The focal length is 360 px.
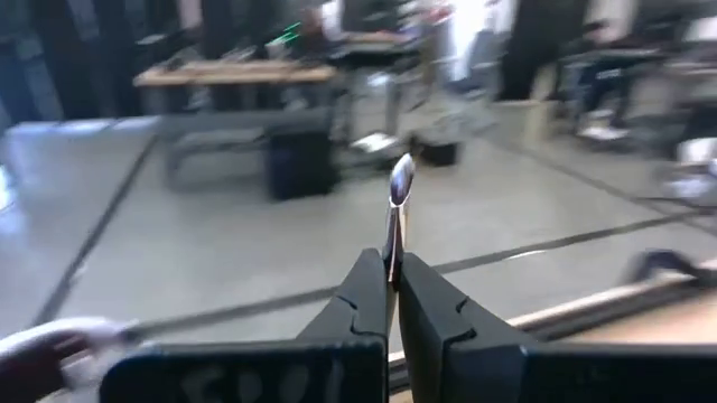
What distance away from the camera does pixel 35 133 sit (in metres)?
3.748

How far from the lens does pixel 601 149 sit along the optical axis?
12.025 ft

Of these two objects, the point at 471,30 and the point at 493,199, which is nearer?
the point at 493,199

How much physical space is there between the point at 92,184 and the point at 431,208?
8.293 feet

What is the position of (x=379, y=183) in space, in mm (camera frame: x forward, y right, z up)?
(2822, 135, 169)

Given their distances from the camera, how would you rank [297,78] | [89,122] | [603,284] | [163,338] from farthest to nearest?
[89,122] → [297,78] → [603,284] → [163,338]

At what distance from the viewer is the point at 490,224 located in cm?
227.8

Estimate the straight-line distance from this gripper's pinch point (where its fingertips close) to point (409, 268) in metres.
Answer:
0.018

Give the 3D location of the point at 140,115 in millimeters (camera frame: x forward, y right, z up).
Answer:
(4025, -2474, 995)

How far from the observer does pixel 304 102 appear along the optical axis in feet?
9.703

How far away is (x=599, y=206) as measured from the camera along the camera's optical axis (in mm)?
2537

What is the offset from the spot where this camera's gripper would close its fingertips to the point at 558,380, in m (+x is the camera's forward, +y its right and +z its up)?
(-0.072, 0.010, 0.001)

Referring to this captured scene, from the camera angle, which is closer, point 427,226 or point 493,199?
point 427,226

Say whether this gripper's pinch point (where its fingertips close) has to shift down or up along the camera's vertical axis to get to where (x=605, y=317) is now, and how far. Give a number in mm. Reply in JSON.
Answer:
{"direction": "down", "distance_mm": 104}

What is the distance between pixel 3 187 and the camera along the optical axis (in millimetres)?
2533

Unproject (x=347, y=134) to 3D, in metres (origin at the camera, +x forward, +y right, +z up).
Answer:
(3.328, -0.127, 0.640)

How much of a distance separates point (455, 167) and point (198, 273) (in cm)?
221.8

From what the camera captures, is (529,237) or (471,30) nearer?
(529,237)

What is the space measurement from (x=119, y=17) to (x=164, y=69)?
1.935m

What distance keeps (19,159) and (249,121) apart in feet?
7.465

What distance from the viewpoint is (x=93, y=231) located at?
2114 mm

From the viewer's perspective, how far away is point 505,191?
8.909ft

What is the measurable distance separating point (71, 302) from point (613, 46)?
467.8cm

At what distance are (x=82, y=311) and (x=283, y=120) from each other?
1.581 metres

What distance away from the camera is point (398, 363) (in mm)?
328

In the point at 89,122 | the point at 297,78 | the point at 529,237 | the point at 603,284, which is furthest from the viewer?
the point at 89,122

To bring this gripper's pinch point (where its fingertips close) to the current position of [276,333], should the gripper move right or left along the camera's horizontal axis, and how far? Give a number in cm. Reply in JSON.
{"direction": "left", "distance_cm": 35.6}
